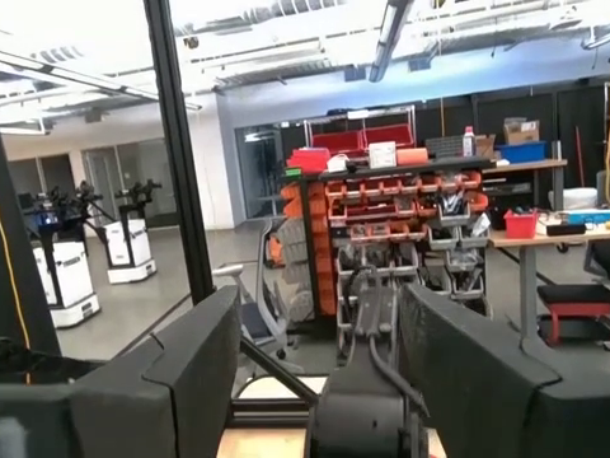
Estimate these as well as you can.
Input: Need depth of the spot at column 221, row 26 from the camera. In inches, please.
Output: 164.2
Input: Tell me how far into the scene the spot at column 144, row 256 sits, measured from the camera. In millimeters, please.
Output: 5199
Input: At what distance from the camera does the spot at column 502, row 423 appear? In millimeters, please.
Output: 66
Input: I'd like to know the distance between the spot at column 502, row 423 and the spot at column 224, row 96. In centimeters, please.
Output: 598.0
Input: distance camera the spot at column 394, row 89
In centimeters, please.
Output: 535.3
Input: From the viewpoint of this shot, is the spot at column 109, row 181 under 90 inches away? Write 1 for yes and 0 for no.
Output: 0
